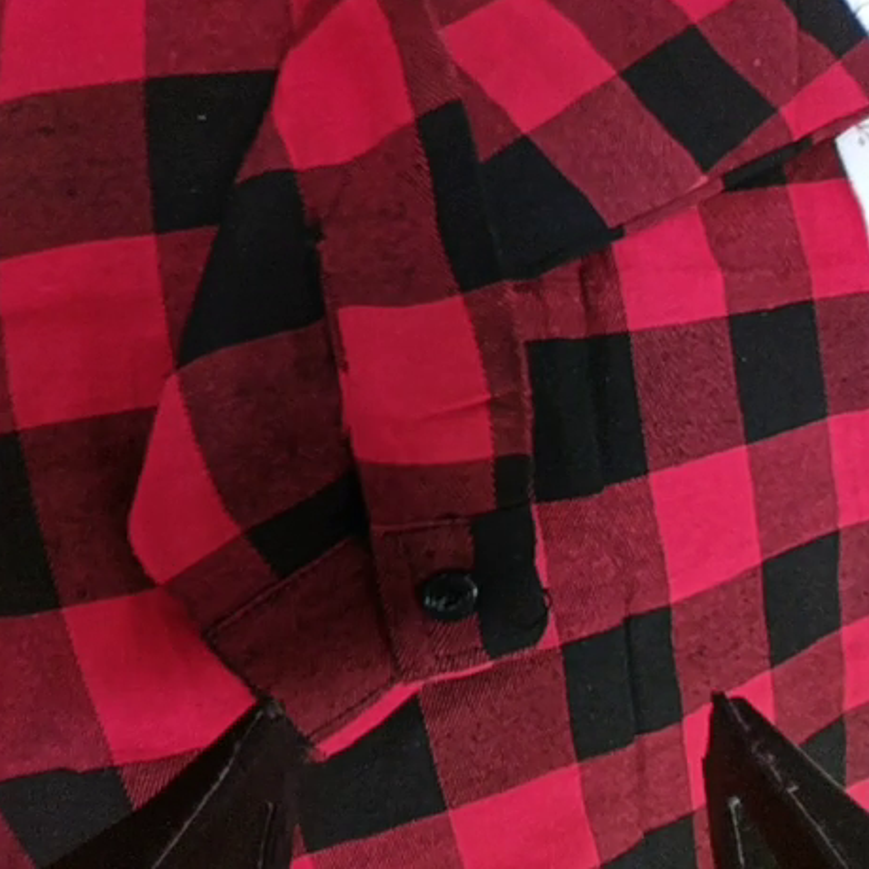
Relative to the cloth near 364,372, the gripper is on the right.
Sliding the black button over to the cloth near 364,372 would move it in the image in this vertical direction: up.
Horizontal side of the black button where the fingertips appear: right
